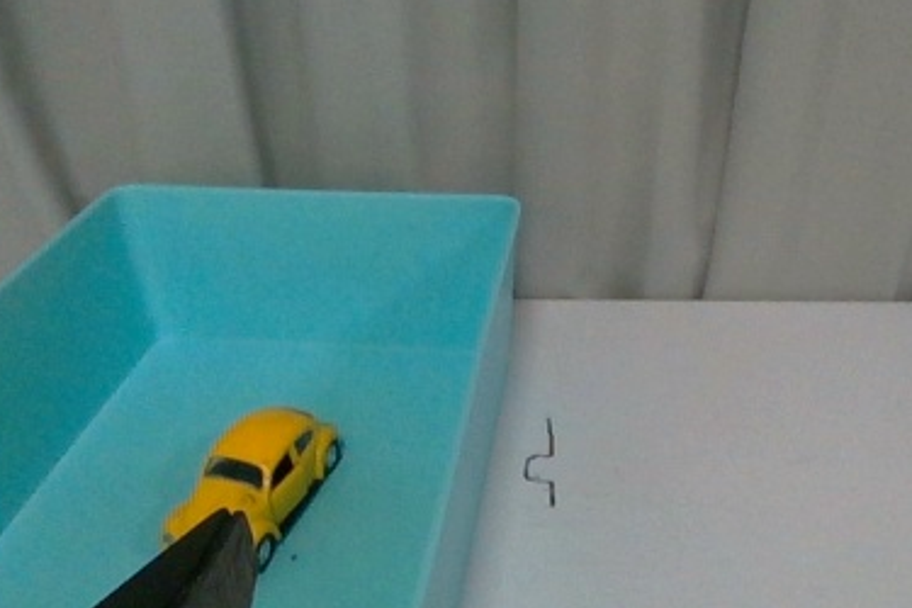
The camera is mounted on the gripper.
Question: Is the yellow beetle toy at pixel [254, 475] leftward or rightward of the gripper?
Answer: left

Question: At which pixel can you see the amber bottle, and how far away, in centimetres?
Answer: not in view

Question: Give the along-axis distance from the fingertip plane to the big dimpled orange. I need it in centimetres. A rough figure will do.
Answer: not in frame

